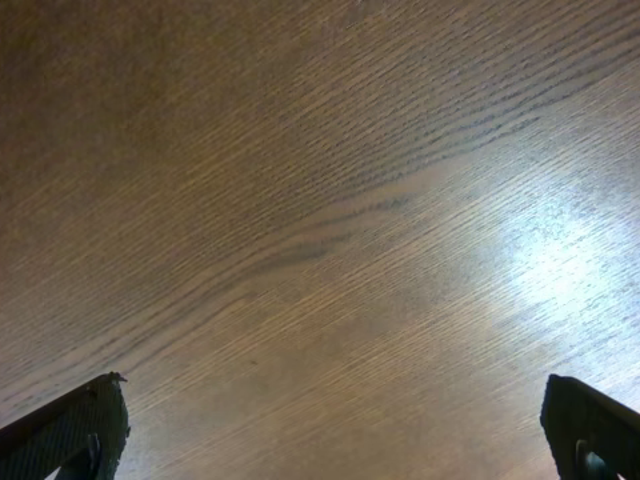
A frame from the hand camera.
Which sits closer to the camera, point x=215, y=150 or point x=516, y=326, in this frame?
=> point x=215, y=150
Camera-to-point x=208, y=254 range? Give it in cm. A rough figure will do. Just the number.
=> 23
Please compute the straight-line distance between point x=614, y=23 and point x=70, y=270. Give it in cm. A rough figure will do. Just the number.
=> 30
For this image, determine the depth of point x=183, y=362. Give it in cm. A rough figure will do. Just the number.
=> 25
